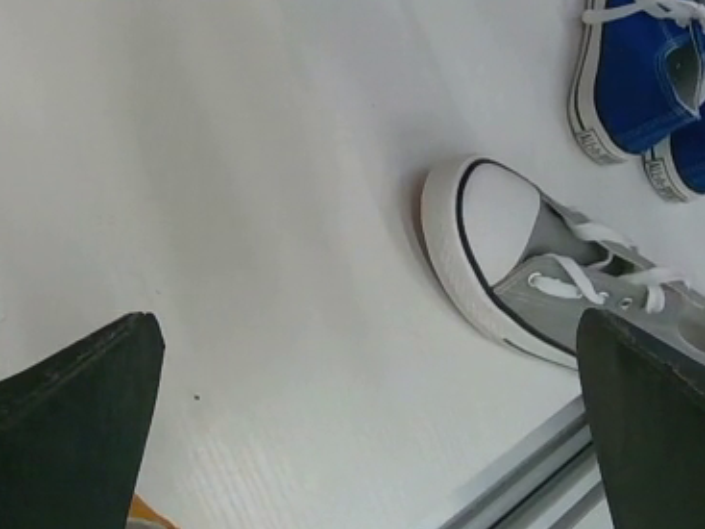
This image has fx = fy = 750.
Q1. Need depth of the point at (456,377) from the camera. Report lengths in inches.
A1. ~16.4 in

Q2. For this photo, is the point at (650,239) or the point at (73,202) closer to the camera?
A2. The point at (73,202)

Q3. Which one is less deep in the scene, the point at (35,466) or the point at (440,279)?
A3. The point at (35,466)

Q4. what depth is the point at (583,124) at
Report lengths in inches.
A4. ~20.4 in

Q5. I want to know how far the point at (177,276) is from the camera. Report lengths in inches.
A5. ~13.3 in

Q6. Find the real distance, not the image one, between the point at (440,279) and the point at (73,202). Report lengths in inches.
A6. ~7.6 in

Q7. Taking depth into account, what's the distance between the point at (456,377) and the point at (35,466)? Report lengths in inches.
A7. ~13.3 in

